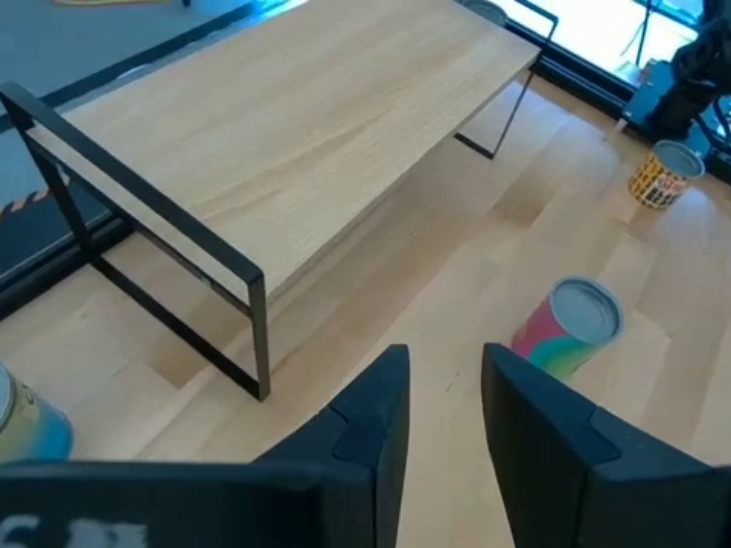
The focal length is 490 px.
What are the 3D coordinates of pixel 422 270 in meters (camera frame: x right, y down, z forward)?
(0.058, -0.004, 0.494)

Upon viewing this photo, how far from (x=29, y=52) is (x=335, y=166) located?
2.04 m

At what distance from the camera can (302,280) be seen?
46.6 cm

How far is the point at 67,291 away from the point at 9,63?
185.4 cm

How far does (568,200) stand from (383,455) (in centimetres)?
58.8

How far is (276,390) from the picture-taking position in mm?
404

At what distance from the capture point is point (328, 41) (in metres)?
0.43

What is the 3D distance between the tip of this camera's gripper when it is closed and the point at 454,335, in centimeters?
35.6

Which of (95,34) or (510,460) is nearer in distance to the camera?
(510,460)

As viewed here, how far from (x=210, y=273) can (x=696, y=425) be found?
448 mm

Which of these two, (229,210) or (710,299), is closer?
(229,210)

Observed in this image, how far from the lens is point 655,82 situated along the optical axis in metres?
0.71

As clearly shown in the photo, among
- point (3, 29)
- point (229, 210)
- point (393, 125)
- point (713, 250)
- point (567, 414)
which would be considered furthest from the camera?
point (3, 29)

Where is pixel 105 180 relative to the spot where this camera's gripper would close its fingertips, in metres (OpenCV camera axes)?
(-0.173, -0.076, 0.197)

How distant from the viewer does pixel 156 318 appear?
16.64 inches

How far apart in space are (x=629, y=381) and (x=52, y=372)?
0.50 metres

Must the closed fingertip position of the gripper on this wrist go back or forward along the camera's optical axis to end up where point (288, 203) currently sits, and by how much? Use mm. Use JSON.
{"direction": "forward", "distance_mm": 212}

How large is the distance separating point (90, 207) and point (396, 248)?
0.28 metres

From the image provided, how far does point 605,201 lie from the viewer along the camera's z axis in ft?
1.94

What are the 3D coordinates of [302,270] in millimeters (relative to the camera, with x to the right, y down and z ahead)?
(-37, -2, 301)

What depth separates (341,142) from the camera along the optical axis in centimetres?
36.2

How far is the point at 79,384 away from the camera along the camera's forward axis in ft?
1.26

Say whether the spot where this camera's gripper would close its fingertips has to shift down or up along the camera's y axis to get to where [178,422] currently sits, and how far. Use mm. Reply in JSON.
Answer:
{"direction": "down", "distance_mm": 92}

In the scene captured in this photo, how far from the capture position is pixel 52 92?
5.748 ft

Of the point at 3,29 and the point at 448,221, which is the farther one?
the point at 3,29

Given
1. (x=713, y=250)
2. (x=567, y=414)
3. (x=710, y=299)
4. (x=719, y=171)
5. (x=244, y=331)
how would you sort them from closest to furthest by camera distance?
(x=567, y=414), (x=244, y=331), (x=710, y=299), (x=713, y=250), (x=719, y=171)

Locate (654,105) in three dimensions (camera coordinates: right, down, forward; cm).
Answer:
(41.3, -24.1, 68.0)
